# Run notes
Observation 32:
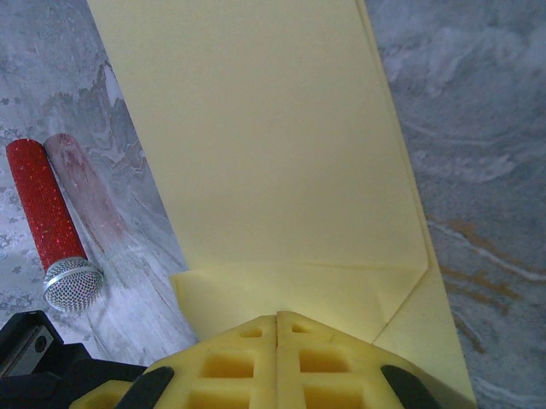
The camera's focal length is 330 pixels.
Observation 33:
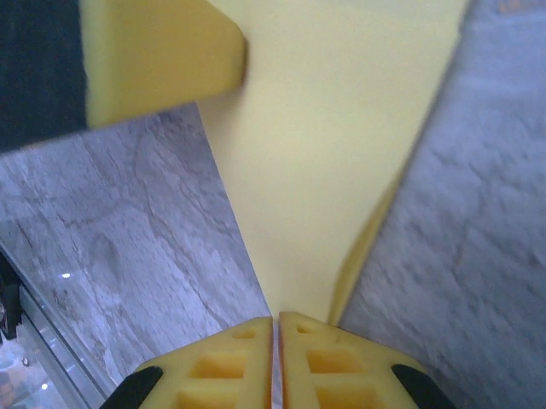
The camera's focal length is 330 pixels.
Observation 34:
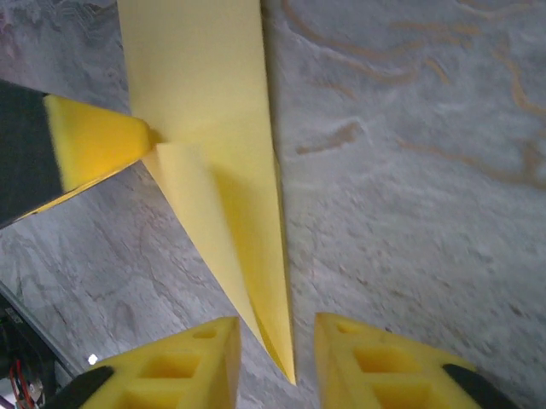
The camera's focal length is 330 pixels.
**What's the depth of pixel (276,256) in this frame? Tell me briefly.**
Along the camera's viewing axis, pixel (276,256) is 124 millimetres out.

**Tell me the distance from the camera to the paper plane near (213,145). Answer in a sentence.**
The picture puts the paper plane near (213,145) at a depth of 138 millimetres.

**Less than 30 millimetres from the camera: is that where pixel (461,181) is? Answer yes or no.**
no

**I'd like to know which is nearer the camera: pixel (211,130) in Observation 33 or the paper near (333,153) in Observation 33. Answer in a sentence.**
Of pixel (211,130) in Observation 33 and the paper near (333,153) in Observation 33, the shallower in depth is the paper near (333,153) in Observation 33.

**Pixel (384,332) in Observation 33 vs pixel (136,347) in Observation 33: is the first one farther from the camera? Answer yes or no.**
no

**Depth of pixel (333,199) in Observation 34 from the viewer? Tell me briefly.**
The depth of pixel (333,199) in Observation 34 is 108 millimetres.

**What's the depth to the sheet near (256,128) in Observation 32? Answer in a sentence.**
The depth at the sheet near (256,128) in Observation 32 is 79 millimetres.

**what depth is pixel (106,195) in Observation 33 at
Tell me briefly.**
The depth at pixel (106,195) in Observation 33 is 149 millimetres.

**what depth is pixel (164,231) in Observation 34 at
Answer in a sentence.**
Pixel (164,231) in Observation 34 appears at a camera distance of 171 millimetres.

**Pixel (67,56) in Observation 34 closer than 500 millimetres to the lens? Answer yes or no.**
yes

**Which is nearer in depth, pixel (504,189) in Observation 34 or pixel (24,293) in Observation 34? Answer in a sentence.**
When pixel (504,189) in Observation 34 and pixel (24,293) in Observation 34 are compared by distance to the camera, the closer is pixel (504,189) in Observation 34.

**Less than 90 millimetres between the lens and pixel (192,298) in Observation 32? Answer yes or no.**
no

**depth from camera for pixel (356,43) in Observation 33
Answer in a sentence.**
Looking through the camera, pixel (356,43) in Observation 33 is about 68 millimetres away.

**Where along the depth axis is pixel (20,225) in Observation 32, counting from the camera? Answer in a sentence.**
The range from the camera to pixel (20,225) in Observation 32 is 574 millimetres.

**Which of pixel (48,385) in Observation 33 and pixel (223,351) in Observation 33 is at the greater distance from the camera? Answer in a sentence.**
Comparing how far pixel (48,385) in Observation 33 and pixel (223,351) in Observation 33 are from the camera, the farther is pixel (48,385) in Observation 33.

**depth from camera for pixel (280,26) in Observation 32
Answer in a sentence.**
The camera is separated from pixel (280,26) in Observation 32 by 65 millimetres.

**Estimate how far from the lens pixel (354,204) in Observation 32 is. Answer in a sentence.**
The z-distance from the camera to pixel (354,204) in Observation 32 is 64 millimetres.

